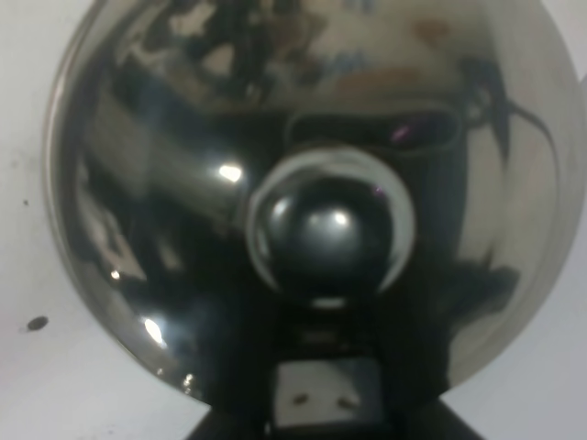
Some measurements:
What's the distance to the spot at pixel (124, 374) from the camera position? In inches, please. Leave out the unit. 12.3
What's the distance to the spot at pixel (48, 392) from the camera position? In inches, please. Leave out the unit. 11.5
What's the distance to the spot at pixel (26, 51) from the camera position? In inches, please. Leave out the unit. 6.1
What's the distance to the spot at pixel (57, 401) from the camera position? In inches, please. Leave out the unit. 11.9
